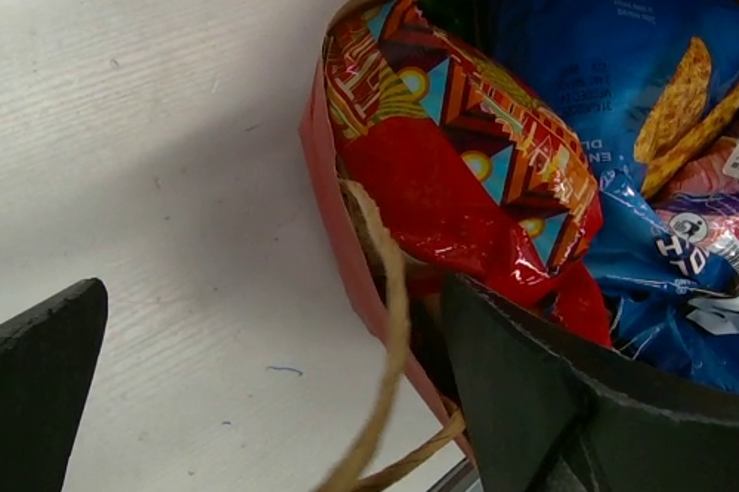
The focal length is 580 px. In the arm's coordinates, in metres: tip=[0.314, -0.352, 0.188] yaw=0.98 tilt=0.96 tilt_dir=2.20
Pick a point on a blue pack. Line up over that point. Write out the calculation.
Blue pack: at (633, 48)
Going straight down, the gripper lands at: (141, 244)
Offset right in the image ≈ 0.131 m
Offset up in the image ≈ 0.077 m
Image right, in the arm's axes = (cos(yaw), sin(yaw)) = (cos(0.98), sin(0.98)) = (0.557, 0.830)
Image up, in the arm's axes = (-sin(yaw), cos(yaw)) = (-0.830, 0.557)
Move = offset right × image right + offset up × image up = 0.131 × (0.557, 0.830) + 0.077 × (-0.830, 0.557) = (0.009, 0.152) m
Goal = tip + move = (0.314, -0.352) + (0.009, 0.152) = (0.323, -0.200) m
Distance to move = √(0.009² + 0.152²) = 0.152 m
Already lined up (within 0.02 m)? 0.152 ≥ 0.02, so no
